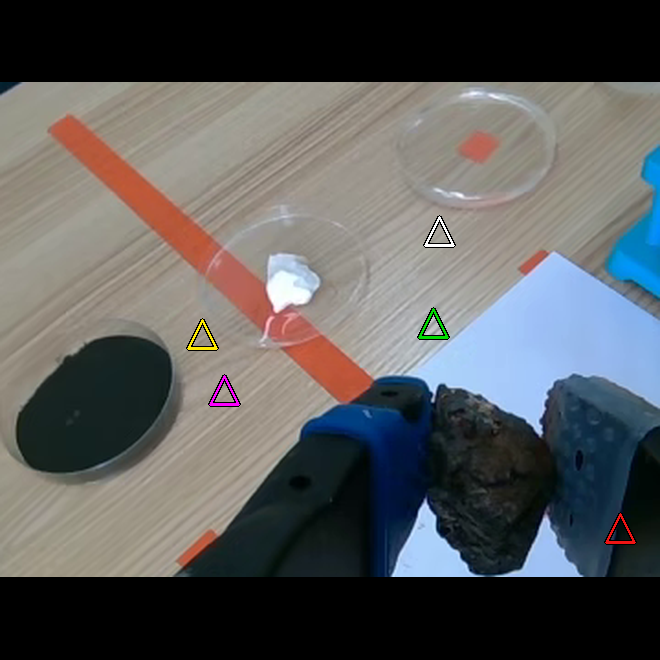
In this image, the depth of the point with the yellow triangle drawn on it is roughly 39 cm.
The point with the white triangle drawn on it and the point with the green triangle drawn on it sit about 6 cm from each other.
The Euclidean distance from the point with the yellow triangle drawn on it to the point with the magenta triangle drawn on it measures 4 cm.
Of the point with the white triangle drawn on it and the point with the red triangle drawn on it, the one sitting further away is the point with the white triangle drawn on it.
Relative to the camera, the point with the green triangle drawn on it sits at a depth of 36 cm.
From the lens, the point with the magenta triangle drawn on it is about 36 cm away.
